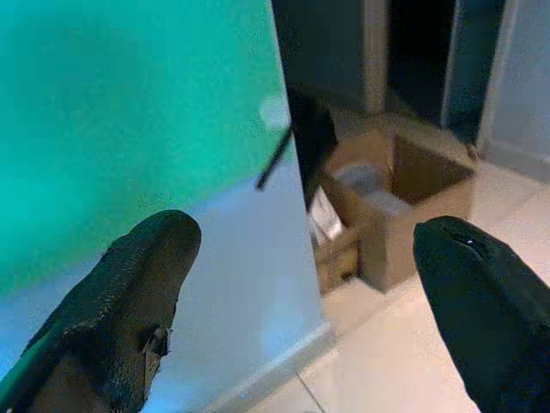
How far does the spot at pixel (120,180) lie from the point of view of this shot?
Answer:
Around 17 inches.
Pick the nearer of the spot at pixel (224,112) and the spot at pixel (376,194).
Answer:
I'd say the spot at pixel (224,112).
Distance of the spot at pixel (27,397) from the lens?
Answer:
About 4 inches from the camera.
